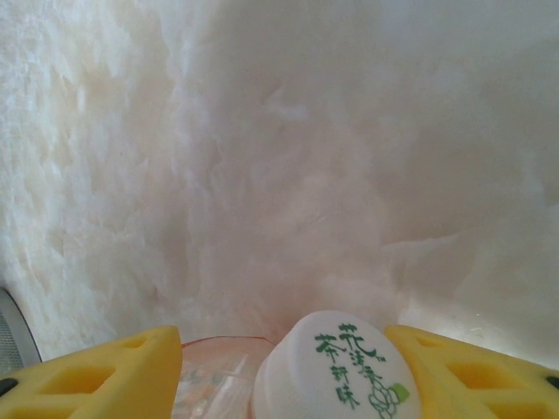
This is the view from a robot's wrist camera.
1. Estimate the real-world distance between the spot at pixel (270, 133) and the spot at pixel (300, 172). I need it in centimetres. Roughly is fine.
Roughly 2cm
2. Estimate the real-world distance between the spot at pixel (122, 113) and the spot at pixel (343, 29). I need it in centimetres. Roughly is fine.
Roughly 14cm
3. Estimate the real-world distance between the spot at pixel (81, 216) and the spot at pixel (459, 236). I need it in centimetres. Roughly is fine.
Roughly 25cm
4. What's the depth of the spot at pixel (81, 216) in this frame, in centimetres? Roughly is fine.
Roughly 25cm
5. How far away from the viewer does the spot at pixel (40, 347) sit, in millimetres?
Roughly 413mm
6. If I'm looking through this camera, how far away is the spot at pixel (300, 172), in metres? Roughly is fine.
Roughly 0.12m
